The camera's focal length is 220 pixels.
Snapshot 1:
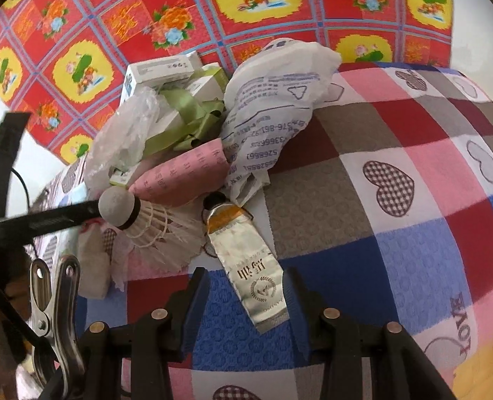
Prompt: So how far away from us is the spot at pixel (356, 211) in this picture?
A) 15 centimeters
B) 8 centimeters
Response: A)

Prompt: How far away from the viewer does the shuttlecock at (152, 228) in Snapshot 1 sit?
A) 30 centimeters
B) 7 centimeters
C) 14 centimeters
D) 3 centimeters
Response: C)

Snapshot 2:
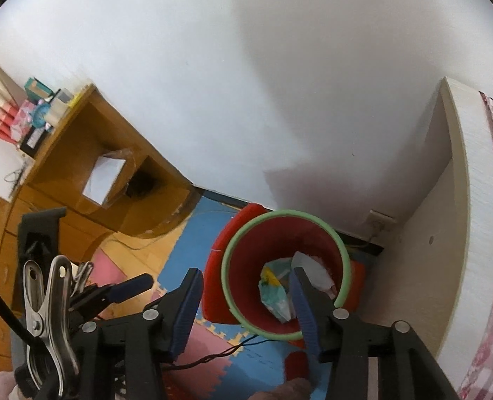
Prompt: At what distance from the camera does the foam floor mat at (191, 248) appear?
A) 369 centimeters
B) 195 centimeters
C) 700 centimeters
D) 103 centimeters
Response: D)

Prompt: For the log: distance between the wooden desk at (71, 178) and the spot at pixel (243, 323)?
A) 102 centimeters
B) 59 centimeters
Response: A)

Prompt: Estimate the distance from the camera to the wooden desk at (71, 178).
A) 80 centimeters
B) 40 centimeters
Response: A)

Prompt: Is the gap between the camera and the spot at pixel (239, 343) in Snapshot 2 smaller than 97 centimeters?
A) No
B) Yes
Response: B)

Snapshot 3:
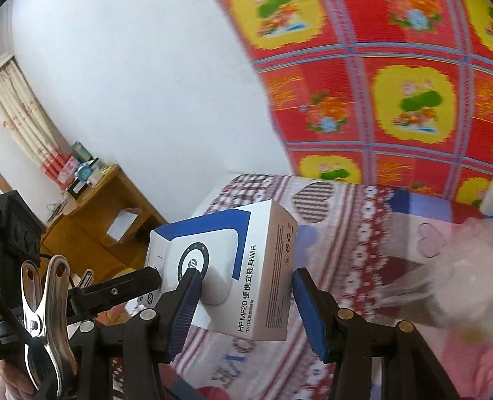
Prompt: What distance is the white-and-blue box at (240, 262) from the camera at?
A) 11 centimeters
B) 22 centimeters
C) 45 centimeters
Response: A)

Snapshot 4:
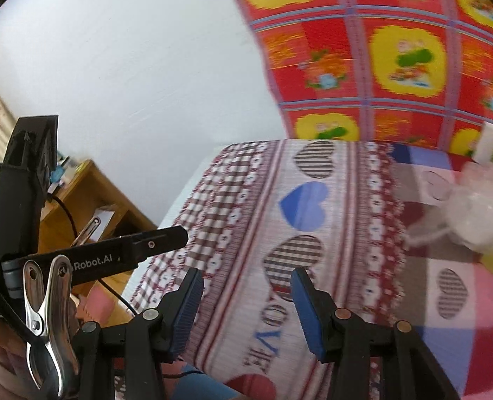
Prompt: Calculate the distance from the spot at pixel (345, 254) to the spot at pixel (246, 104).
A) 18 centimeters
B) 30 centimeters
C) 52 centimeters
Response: B)

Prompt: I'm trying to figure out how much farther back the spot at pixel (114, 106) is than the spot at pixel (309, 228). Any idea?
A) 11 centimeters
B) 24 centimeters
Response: B)

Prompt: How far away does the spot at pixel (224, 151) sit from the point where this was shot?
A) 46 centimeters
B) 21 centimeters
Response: A)

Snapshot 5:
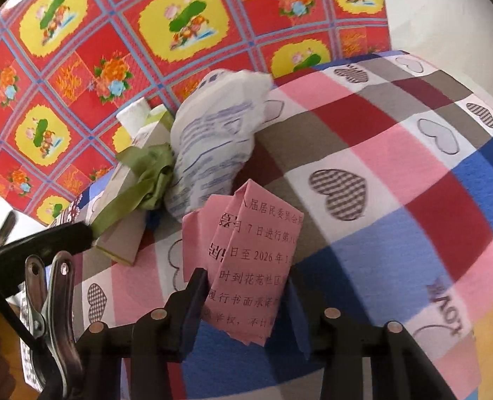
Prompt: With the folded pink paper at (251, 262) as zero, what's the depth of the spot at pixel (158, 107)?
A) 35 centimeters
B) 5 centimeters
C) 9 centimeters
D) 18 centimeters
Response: D)

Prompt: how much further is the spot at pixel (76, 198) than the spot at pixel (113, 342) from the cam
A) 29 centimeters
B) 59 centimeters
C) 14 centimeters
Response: A)

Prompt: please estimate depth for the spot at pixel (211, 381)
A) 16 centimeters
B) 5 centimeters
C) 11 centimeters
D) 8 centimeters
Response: C)

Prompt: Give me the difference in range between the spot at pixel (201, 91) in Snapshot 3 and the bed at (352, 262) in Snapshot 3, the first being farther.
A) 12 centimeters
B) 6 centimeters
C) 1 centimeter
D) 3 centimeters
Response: A)

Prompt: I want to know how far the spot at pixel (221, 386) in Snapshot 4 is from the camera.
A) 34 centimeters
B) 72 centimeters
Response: B)

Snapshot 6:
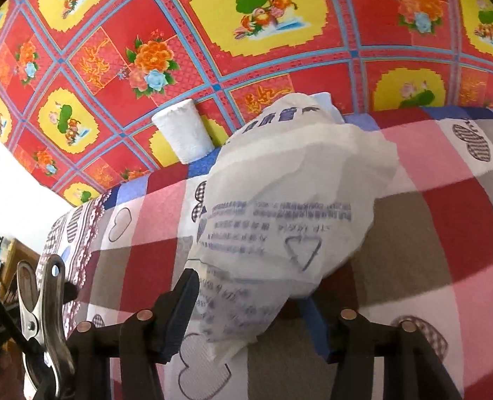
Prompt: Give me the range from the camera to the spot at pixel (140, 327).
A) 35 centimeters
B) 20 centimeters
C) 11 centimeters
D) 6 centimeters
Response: D)

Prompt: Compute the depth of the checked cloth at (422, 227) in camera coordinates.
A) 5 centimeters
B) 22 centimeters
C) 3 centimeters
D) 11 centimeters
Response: D)

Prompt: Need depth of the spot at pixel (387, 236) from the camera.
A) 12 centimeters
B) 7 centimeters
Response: A)

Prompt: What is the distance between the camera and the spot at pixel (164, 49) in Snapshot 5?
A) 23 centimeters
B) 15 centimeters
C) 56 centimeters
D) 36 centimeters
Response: A)

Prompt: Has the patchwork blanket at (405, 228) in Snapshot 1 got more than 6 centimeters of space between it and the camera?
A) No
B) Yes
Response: B)

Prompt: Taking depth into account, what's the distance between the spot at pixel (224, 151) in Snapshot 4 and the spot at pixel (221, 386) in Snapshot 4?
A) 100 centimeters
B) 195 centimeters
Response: A)

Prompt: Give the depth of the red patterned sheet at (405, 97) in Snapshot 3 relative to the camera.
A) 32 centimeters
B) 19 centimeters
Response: B)

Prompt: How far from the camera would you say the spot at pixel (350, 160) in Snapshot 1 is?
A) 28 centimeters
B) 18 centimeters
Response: B)

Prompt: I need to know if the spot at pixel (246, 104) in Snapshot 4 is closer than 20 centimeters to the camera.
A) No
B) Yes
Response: A)

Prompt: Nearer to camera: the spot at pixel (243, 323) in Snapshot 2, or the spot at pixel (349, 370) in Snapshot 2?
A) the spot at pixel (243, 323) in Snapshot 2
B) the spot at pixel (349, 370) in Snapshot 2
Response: B)

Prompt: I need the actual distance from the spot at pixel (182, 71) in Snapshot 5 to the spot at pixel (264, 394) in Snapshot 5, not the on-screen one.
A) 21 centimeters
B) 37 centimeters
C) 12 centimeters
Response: B)

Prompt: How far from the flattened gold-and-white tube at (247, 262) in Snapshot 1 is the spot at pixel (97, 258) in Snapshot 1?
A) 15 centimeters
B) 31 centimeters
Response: A)

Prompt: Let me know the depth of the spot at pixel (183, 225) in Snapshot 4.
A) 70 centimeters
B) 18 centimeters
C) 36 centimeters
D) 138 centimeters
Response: C)

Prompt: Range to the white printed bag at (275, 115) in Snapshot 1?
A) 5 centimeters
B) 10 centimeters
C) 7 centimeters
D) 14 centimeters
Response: D)

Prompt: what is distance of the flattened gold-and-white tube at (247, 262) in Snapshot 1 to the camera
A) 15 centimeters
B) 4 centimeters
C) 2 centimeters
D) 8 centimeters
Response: A)

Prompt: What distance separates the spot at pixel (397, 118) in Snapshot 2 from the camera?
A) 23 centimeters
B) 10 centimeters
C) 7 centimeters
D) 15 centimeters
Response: A)

